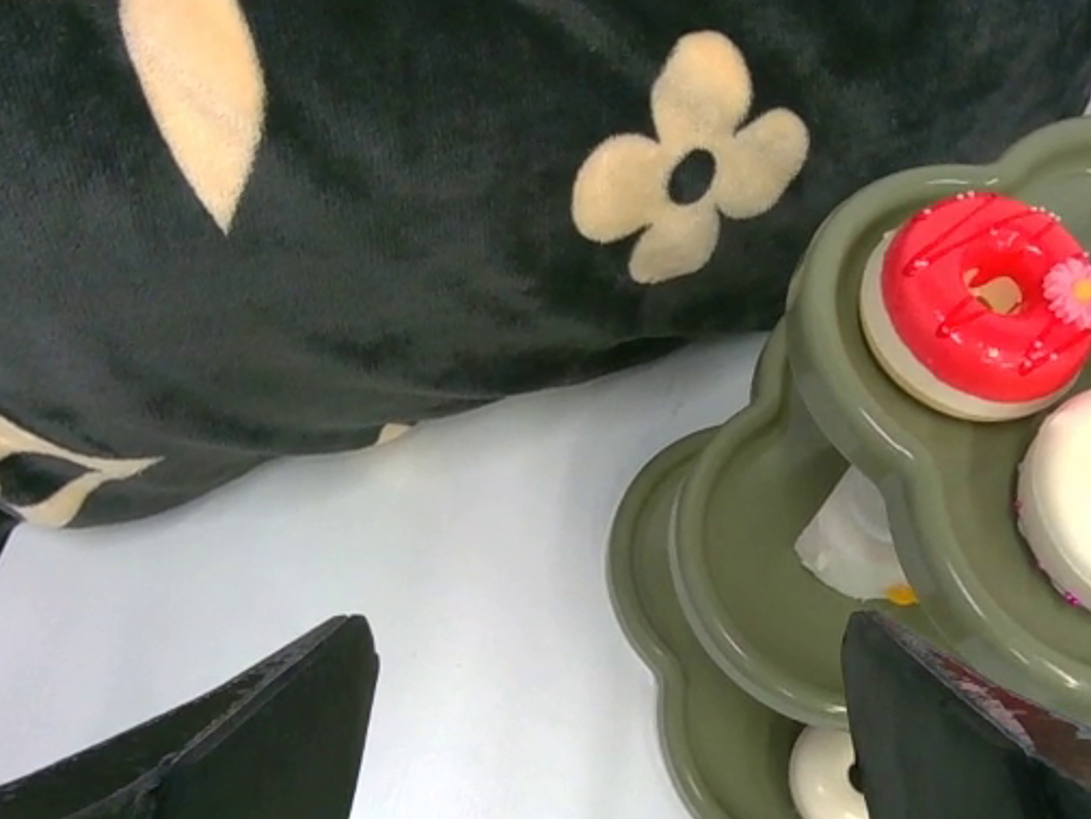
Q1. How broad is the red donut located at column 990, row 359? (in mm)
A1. 65 millimetres

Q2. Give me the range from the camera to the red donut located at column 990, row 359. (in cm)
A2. 25.4 centimetres

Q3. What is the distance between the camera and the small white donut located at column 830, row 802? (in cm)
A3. 43.1 centimetres

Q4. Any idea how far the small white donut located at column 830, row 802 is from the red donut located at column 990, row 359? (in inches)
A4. 9.8 inches

